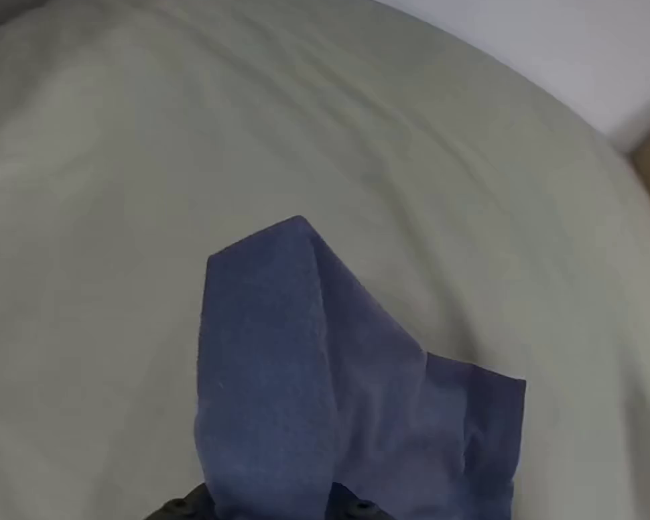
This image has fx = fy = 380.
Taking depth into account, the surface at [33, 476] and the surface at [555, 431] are 35.3 cm apart.
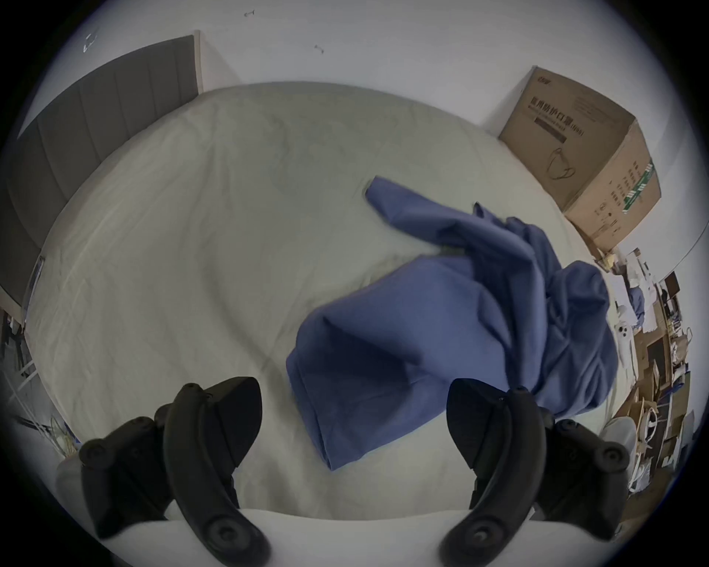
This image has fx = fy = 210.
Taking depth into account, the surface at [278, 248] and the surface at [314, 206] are 6.2 cm apart.
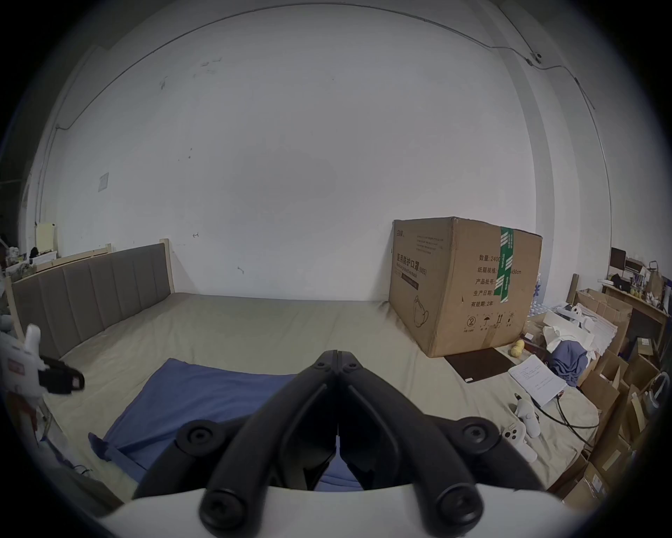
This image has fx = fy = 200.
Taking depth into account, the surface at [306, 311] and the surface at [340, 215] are 56.9 cm apart.
